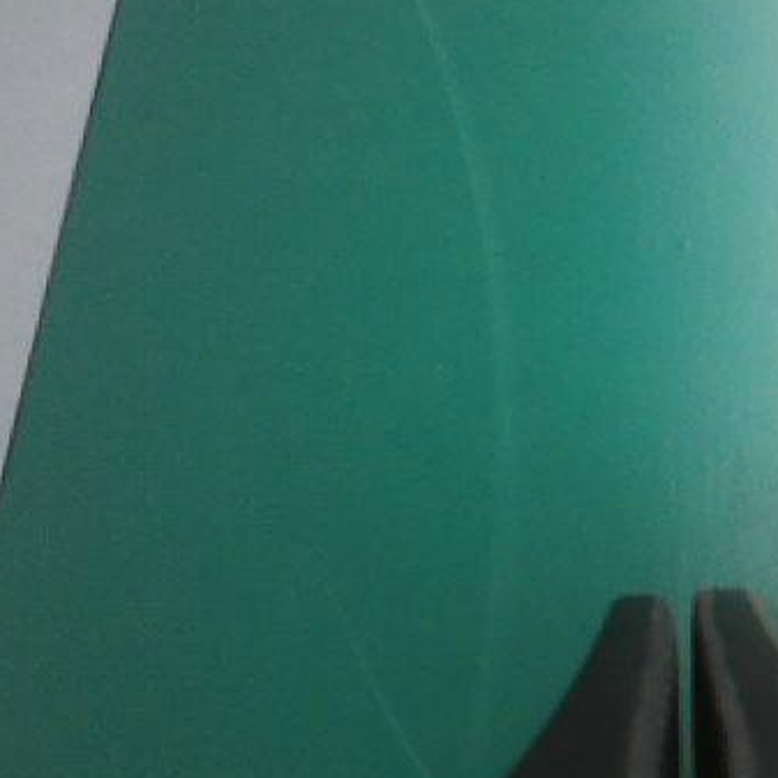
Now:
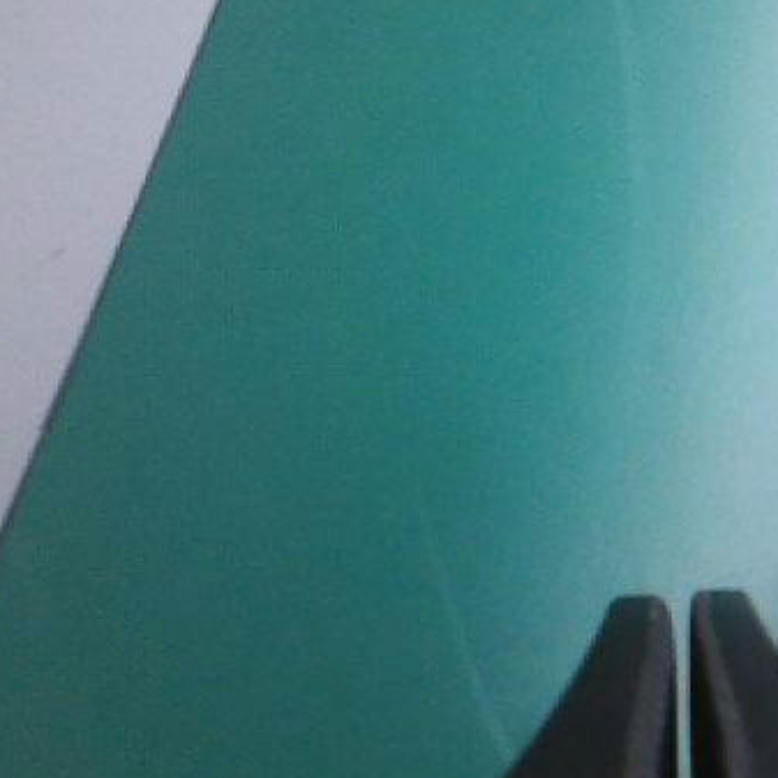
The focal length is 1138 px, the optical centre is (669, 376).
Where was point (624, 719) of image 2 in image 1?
on the gripper
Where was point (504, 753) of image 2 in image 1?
out of view
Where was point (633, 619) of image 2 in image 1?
on the gripper
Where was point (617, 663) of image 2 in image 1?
on the gripper
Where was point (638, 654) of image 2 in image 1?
on the gripper
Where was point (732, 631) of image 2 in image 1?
on the gripper
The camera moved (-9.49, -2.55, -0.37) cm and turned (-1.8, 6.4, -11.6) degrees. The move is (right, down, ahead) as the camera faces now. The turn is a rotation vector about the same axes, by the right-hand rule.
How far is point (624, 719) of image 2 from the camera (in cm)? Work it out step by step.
Match in image 1: it moves with the camera, so can't triangulate
Depth by eye ≈ 9.0 cm
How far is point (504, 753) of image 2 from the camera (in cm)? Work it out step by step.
Match in image 1: out of view, so can't triangulate
Depth by eye ≈ 36.8 cm
